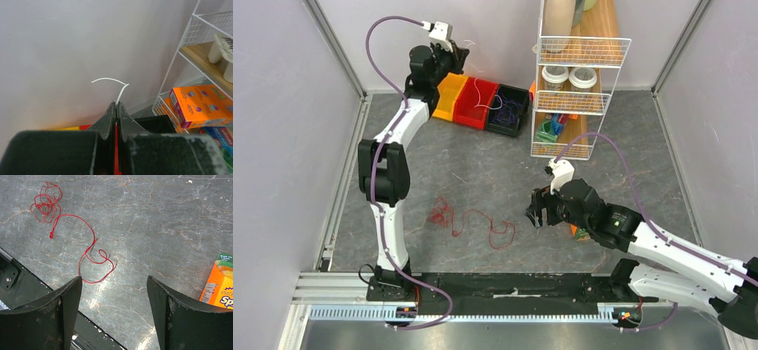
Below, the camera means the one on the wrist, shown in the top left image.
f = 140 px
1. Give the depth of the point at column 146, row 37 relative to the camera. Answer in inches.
12.4 inches
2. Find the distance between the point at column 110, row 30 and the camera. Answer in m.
0.256 meters
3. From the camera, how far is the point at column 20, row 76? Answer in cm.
23.0 centimeters
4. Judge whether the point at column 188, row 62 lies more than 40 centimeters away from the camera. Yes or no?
Yes
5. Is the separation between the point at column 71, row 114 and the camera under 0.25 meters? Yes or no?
No
